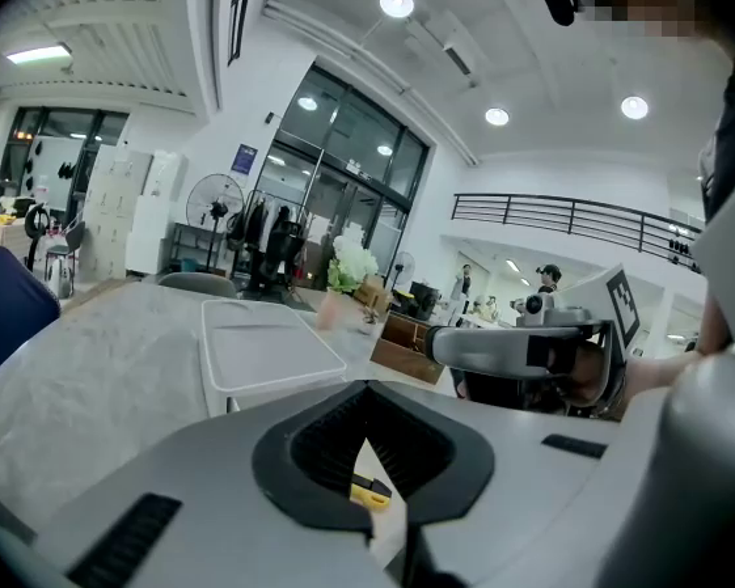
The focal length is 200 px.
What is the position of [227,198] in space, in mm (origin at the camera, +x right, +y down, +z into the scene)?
(-2158, -1454, 2444)

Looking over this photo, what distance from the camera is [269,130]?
2.414 m

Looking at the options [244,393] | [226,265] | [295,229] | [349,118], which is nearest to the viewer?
[244,393]

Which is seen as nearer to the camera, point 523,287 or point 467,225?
point 467,225

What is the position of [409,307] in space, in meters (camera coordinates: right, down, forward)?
(0.858, 0.272, 4.013)

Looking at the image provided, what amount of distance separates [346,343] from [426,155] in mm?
5619

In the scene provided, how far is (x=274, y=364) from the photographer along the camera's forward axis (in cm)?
25.7

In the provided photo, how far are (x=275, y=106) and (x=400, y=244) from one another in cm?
392.7

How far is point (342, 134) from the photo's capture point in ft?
10.787

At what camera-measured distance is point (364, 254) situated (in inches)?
21.25

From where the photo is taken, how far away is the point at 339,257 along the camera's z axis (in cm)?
51.9

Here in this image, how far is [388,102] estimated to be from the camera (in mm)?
3156

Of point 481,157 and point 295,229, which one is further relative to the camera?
point 481,157

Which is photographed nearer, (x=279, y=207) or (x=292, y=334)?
(x=292, y=334)

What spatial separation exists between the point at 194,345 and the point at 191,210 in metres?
3.226

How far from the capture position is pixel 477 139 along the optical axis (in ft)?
11.908

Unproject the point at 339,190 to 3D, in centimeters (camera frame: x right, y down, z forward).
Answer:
(-55.0, -209.2, 366.1)

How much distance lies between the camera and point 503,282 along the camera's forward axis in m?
5.557

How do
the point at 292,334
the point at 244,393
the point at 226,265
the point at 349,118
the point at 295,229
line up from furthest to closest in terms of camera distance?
the point at 349,118, the point at 226,265, the point at 295,229, the point at 292,334, the point at 244,393

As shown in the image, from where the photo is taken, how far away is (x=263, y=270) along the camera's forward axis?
2238 mm

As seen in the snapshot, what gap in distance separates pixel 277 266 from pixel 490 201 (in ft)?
16.051

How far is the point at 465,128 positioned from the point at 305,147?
11.948 ft

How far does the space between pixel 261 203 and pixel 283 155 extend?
1.109 metres
